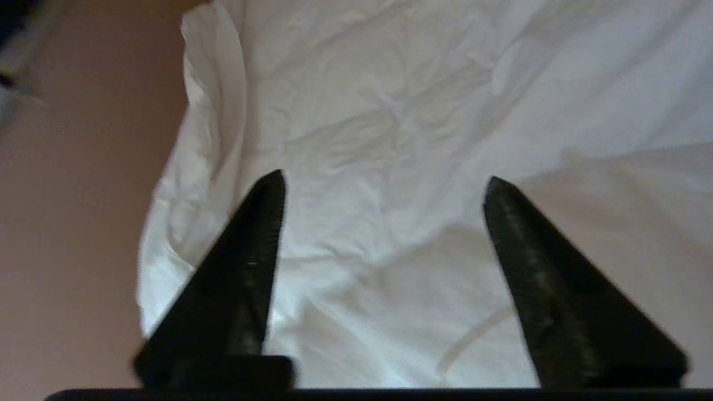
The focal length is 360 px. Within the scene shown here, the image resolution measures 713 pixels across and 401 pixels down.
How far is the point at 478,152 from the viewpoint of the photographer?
485 millimetres

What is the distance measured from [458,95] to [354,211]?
25.1 cm

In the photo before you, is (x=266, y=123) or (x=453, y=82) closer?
(x=453, y=82)

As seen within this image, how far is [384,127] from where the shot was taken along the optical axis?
0.667 m

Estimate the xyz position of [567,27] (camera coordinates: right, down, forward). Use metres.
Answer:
(0.240, -0.200, 0.404)

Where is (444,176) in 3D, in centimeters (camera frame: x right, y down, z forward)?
(12.5, -3.8, 51.1)

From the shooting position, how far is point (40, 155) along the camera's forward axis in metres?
1.636

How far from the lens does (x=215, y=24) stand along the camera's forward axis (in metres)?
1.220

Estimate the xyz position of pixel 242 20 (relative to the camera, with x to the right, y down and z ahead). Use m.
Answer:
(-0.420, -0.668, 1.308)

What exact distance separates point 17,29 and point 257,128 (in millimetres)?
1609

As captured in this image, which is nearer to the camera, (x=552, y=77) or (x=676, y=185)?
(x=676, y=185)

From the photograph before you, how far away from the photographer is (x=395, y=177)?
1.909ft

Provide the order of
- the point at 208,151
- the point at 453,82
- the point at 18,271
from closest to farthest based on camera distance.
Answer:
the point at 453,82 → the point at 208,151 → the point at 18,271

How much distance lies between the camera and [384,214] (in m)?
0.563

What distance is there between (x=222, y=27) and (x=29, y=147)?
1.153 m

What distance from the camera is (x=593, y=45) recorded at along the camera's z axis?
371 mm

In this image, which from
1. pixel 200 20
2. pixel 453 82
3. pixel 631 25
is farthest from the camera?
pixel 200 20

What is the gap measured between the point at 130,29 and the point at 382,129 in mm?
2115

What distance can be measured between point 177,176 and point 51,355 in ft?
4.289

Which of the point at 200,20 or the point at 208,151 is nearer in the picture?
the point at 208,151

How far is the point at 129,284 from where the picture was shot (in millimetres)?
1783

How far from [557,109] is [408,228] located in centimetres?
24.1

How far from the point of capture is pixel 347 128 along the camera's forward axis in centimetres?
73.0
